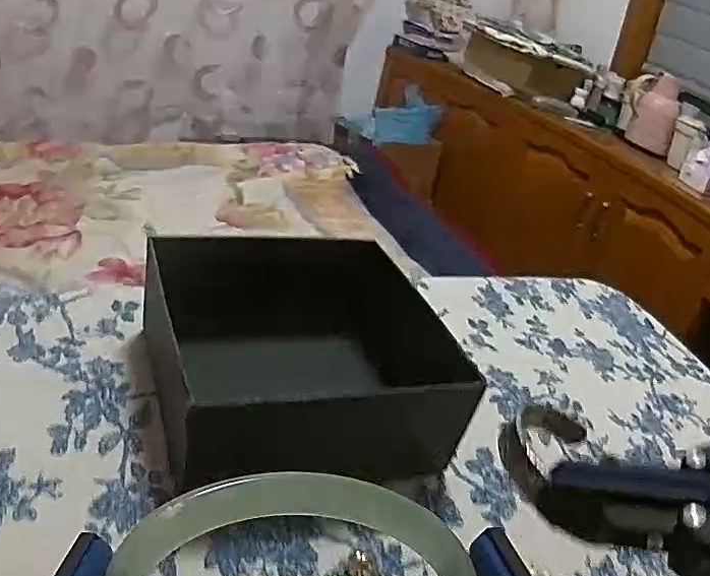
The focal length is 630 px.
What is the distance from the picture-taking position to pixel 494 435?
323 millimetres

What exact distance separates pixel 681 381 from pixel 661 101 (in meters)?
1.451

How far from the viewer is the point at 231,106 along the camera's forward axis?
215.0cm

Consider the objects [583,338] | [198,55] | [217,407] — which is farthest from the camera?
[198,55]

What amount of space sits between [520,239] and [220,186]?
36.50 inches

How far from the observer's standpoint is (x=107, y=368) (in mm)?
295

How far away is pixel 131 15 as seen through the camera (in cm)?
182.8

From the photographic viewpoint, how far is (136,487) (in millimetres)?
236

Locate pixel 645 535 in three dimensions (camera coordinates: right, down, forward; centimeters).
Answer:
(8.3, 6.5, 15.1)

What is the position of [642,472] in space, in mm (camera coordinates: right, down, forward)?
(88, 53, 170)

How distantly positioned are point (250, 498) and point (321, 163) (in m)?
1.414

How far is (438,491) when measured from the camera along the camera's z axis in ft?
0.913

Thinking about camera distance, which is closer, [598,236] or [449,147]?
[598,236]

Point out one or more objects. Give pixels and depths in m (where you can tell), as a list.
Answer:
- pale green jade bangle [295,503]
- wooden counter [600,198]: 1.554 m
- cuff [539,427]

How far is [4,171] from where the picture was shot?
3.729 ft

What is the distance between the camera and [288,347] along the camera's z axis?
344mm

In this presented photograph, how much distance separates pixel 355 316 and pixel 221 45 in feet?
6.302

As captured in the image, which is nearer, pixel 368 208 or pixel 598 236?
pixel 368 208
